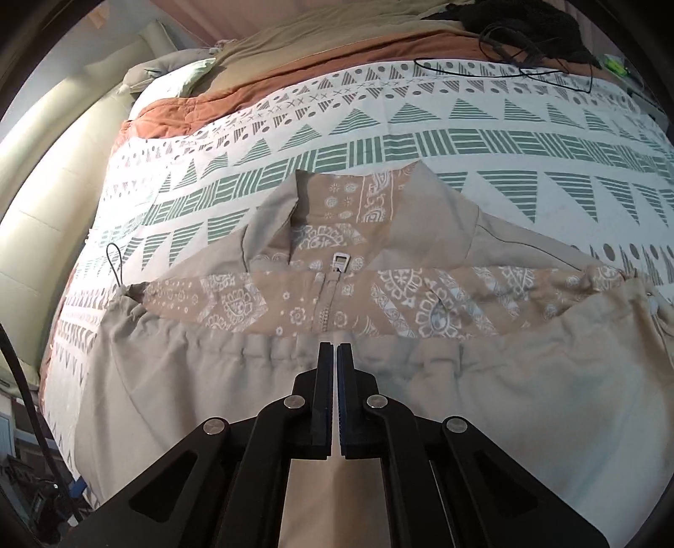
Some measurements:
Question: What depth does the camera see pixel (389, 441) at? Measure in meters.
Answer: Estimated at 0.066 meters.

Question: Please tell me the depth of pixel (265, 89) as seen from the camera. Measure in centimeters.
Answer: It's about 56.1 centimeters away.

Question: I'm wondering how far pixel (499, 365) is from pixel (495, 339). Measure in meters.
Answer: Just about 0.020 meters.

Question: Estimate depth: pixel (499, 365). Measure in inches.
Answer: About 6.3 inches.

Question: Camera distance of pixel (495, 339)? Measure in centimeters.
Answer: It's roughly 17.0 centimeters from the lens.

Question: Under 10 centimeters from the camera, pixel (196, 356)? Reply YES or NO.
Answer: NO.

